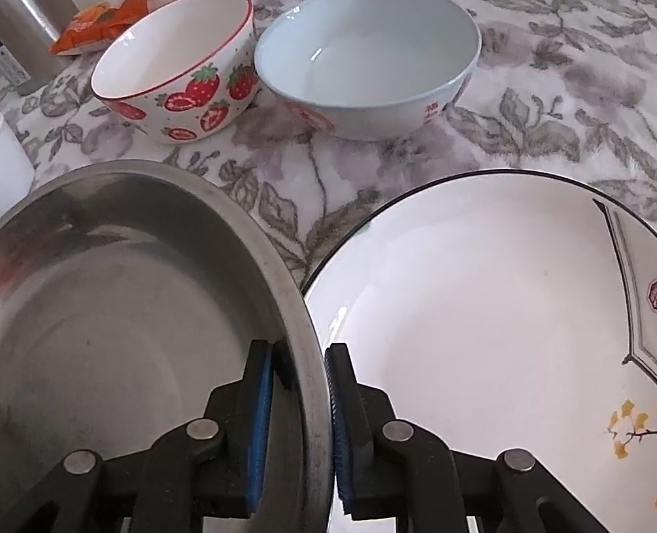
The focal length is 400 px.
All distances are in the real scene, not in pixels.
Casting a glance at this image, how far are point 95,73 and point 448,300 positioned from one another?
24.5 cm

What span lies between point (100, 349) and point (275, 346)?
0.091 meters

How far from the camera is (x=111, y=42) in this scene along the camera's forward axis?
32.5 centimetres

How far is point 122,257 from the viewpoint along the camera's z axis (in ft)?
0.548

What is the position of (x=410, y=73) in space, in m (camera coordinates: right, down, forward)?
(0.046, -0.103, 0.196)

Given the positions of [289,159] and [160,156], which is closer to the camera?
[289,159]

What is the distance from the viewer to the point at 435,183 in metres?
0.156

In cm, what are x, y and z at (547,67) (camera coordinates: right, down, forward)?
(14.5, -12.5, 20.8)

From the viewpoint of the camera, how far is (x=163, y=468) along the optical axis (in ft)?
0.210

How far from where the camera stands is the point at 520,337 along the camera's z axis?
152 millimetres

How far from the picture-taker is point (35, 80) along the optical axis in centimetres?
33.6

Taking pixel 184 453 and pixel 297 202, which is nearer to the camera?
pixel 184 453

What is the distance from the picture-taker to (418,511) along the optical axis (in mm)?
58

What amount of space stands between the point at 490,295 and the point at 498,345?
0.072 feet

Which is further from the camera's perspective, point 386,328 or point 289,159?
point 289,159

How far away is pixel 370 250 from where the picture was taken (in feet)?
0.508

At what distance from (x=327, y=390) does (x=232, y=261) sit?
0.057m

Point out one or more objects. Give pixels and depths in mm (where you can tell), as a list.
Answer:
- pale blue bowl (368, 62): 204 mm
- strawberry bowl (179, 62)
- steel plate (101, 343): 153 mm
- white plate (480, 343): 155 mm
